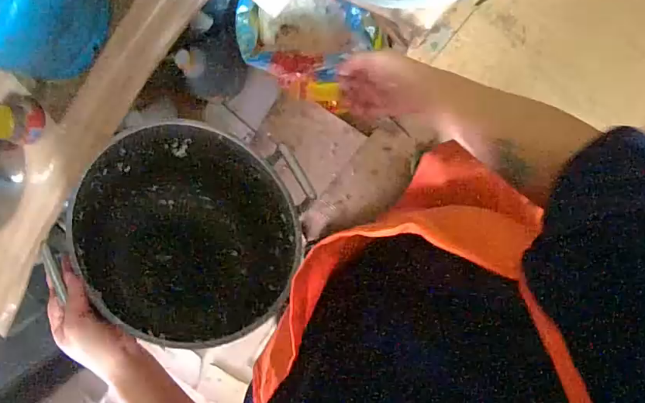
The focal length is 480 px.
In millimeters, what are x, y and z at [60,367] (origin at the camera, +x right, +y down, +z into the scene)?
(-464, 296, 712)

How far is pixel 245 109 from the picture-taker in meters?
1.16

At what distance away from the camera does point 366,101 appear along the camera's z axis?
54.5cm

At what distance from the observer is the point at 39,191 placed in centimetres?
72.9

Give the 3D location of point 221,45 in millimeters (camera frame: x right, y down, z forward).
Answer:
(-240, -347, 1039)

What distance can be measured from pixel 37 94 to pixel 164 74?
0.31 meters

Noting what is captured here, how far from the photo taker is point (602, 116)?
44.90 inches

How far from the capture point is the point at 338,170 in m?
1.14

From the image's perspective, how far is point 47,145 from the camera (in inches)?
28.23

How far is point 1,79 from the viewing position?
679mm

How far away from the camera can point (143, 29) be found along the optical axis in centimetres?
66.9

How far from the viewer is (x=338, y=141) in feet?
3.75

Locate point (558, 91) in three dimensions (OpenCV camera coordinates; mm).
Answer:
(618, -285, 1131)
